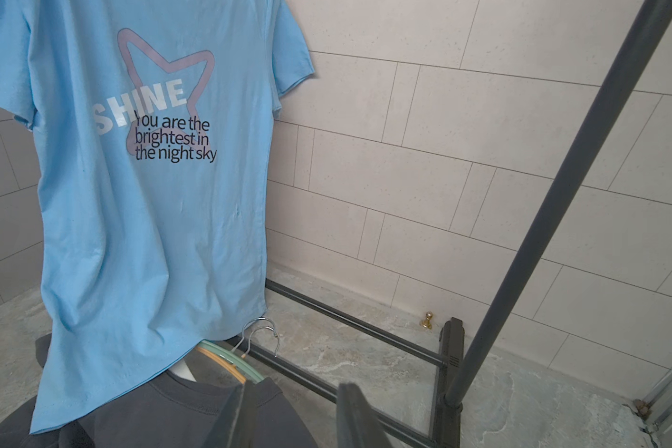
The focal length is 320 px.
[request] Compute the depth of the light blue t-shirt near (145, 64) in camera coordinates.
(1) 400 mm
(2) 259 mm
(3) 616 mm
[reply] (1)
[request] To point my fingers straight at the light blue t-shirt, up or down in my image?
(1) down
(2) up
[reply] (2)
[request] left/right distance from the fingertips to the light blue t-shirt
(1) 190 mm to the right
(2) 190 mm to the left
[reply] (2)
